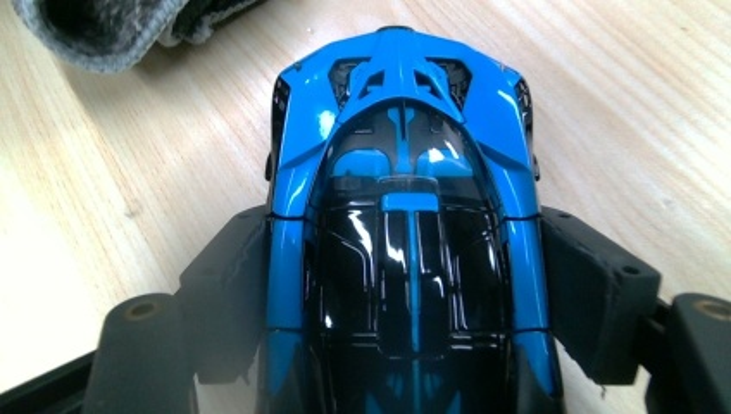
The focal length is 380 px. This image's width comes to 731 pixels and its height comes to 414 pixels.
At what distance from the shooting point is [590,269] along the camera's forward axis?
0.218 ft

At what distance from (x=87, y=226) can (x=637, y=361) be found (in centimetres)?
14.5

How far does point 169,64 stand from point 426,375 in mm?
134

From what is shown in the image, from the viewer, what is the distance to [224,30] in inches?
5.47

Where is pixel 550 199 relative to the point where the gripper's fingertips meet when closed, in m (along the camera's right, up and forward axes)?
(0.047, 0.009, 0.000)

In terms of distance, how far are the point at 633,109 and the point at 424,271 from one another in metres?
0.101

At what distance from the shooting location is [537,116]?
12.2cm

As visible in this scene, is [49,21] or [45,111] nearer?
[49,21]

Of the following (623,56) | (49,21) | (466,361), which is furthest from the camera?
(623,56)

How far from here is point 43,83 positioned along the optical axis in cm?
13.5

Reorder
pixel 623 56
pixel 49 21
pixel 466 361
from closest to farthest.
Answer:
pixel 466 361
pixel 49 21
pixel 623 56

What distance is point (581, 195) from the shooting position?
0.370 feet

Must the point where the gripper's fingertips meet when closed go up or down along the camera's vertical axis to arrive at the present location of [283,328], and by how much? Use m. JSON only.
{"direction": "down", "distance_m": 0.017}

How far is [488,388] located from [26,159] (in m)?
0.157

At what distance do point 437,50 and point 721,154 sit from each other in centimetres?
10.1

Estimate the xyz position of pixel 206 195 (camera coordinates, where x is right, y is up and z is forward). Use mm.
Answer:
(-50, 3, 118)

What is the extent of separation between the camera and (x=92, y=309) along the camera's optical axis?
108 mm

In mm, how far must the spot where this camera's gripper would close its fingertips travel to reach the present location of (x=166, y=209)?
71

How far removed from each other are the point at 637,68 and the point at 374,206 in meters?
0.114

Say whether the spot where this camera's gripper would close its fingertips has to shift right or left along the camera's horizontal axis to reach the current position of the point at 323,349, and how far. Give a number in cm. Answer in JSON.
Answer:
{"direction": "left", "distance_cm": 1.7}

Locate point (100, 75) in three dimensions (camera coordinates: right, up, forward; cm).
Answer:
(-9.6, 4.8, 13.5)

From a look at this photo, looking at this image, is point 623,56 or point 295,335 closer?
point 295,335

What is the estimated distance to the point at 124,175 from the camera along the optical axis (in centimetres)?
12.2

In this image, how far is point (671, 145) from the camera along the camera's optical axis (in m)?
0.117

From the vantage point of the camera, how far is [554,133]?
0.120 metres

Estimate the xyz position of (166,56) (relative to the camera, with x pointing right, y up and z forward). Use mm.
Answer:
(-73, 55, 136)

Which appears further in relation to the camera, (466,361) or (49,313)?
(49,313)
